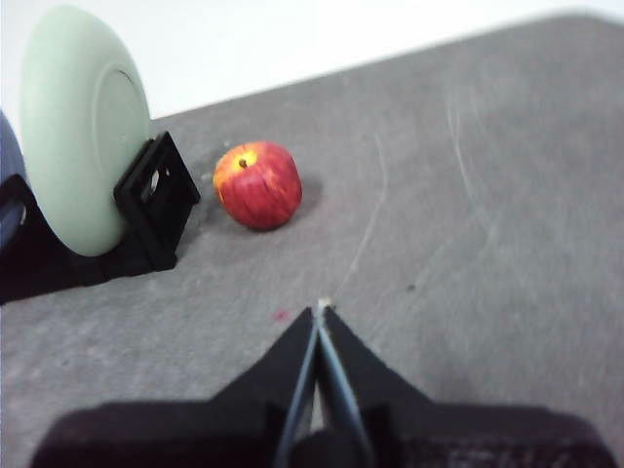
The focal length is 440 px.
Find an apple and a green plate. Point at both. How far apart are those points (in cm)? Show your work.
Apple: at (258, 184), depth ≈ 34.5 cm
Green plate: at (83, 127), depth ≈ 30.2 cm
Difference across the image ≈ 11.9 cm
Depth difference = 34.5 - 30.2 = 4.3 cm
Total distance = √(difference across the image² + depth difference²) = √(11.9² + 4.3²) = 12.7 cm
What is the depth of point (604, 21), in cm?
57.9
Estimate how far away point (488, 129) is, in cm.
42.7
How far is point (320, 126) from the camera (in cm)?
54.0
